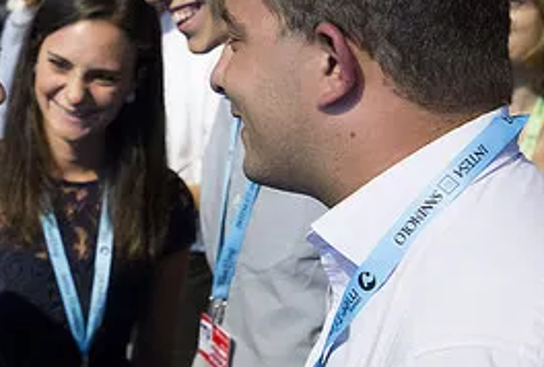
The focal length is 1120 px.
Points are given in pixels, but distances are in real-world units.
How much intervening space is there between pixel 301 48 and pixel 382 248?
0.25m

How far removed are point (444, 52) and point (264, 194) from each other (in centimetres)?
82

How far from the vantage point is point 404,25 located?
3.81 feet

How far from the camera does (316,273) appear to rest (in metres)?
1.82

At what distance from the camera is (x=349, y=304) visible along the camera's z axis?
1157 millimetres

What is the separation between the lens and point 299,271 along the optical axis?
6.04 ft

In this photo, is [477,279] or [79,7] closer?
[477,279]

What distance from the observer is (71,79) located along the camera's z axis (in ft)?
8.82

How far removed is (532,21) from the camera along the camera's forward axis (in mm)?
3442

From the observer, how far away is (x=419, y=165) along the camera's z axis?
1.17 meters

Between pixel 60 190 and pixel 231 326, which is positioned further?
pixel 60 190

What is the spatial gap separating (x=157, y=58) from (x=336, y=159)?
5.59 ft

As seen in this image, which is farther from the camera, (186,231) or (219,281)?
(186,231)

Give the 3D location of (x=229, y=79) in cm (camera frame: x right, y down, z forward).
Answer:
(-5, -12, 131)

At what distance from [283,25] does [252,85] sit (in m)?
0.08

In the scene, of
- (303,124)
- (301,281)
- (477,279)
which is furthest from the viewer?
(301,281)

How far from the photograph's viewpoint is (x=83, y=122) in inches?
106

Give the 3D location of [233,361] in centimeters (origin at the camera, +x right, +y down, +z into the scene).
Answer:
(-7, 32, 198)

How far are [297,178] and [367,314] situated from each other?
0.23 metres

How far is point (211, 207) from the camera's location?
7.88 ft

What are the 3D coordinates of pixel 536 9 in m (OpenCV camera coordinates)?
(0.80, -0.52, 3.46)

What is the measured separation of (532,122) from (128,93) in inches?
48.9

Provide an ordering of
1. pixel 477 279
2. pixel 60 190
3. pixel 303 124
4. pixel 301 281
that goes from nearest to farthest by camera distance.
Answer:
1. pixel 477 279
2. pixel 303 124
3. pixel 301 281
4. pixel 60 190
